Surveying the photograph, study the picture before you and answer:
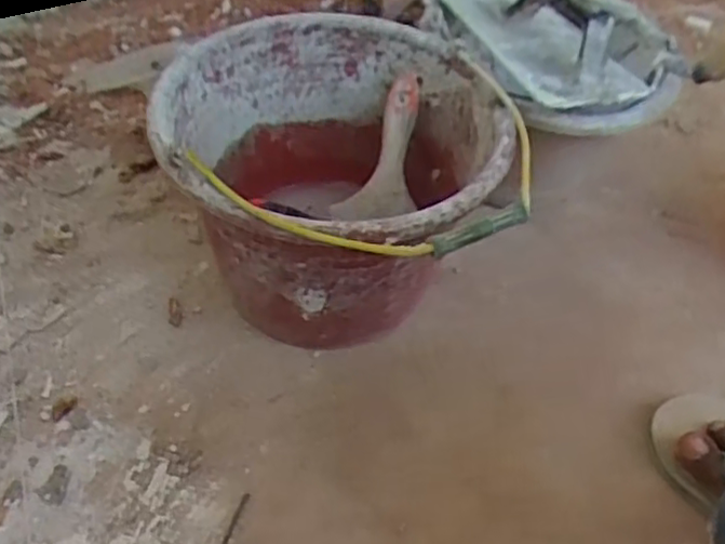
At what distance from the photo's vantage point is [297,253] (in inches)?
20.28

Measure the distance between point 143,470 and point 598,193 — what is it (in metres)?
0.542

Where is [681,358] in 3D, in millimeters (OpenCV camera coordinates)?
(286, 78, 651)

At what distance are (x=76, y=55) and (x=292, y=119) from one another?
454 millimetres

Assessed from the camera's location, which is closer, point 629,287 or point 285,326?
point 285,326

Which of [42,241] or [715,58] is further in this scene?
[42,241]

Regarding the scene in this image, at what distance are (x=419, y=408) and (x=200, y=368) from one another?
0.191m

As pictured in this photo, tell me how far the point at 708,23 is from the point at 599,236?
504 mm

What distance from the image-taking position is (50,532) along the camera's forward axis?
518mm

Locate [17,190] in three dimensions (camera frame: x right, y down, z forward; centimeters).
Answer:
(-37.4, -8.8, 78.2)

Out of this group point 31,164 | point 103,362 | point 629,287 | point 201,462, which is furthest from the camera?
point 31,164

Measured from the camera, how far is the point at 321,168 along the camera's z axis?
2.613 feet

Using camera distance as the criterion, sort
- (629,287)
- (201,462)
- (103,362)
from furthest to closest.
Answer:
(629,287) → (103,362) → (201,462)

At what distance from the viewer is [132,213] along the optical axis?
2.539ft

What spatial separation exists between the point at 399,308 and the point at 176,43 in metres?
0.621

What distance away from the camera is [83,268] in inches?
27.82

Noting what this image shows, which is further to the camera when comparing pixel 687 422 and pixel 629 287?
pixel 629 287

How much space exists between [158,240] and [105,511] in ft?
0.961

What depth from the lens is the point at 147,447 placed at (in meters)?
0.570

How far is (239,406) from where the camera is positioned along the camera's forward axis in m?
0.602

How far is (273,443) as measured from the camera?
578mm

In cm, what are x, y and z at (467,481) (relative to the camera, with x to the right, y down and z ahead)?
(8.1, 16.3, 56.1)

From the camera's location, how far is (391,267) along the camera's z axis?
1.802ft
